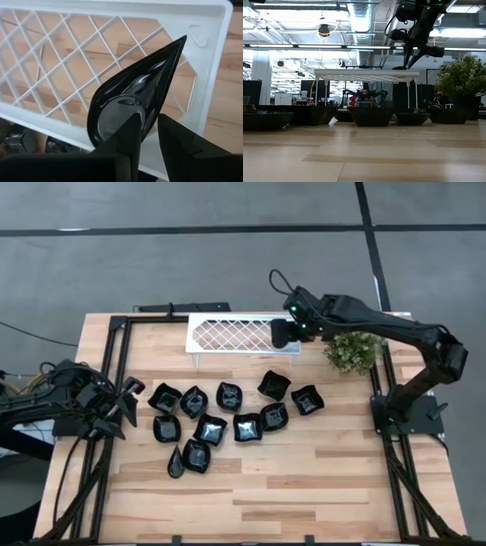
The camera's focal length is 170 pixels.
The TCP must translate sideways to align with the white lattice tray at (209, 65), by 48 mm to the right.
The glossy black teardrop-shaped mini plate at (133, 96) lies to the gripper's left.
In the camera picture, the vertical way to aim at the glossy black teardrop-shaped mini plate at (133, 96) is up.
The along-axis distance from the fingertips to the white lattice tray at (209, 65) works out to 30 mm.
